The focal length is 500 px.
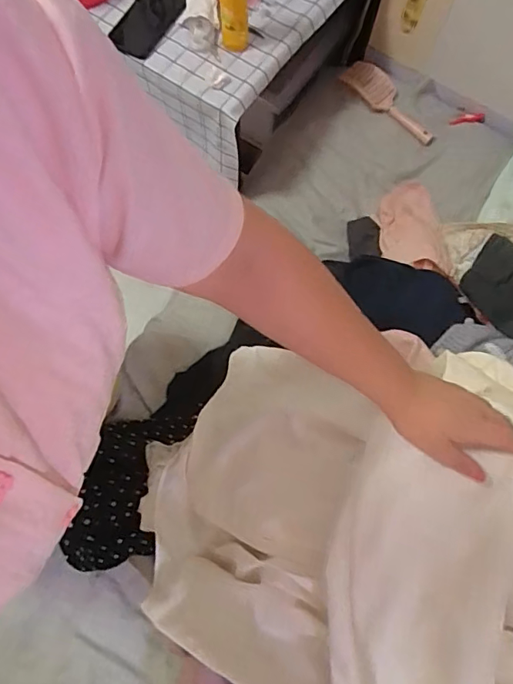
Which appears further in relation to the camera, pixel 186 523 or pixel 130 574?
pixel 130 574

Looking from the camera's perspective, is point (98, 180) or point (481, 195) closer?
point (98, 180)

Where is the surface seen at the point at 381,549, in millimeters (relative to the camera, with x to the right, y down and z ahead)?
(118, 191, 488)

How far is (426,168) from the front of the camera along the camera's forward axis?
962 millimetres

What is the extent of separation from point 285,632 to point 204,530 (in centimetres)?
19.7

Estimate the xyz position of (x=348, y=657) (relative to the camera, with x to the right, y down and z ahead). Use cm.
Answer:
(8.6, 28.9, 49.4)

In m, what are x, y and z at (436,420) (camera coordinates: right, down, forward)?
(0.154, 0.065, 0.433)

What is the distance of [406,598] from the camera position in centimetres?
47.4

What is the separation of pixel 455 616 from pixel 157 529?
428 mm

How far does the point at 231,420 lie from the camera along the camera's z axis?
27.70 inches

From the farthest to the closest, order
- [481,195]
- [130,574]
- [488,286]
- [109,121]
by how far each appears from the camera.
[481,195], [130,574], [488,286], [109,121]

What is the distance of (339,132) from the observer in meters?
0.97

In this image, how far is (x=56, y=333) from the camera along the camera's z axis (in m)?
0.27

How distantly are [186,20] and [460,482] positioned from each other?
2.537 ft

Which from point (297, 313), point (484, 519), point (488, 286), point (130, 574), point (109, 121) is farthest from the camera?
point (130, 574)

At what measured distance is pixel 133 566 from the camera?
2.722 feet

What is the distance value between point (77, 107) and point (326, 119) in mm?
889

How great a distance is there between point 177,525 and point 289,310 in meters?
0.47

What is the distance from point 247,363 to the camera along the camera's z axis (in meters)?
0.77

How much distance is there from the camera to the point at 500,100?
1.16 meters

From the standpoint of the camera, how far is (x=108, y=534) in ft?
2.44

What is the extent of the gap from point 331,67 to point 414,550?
3.270ft

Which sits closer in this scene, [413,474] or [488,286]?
[413,474]
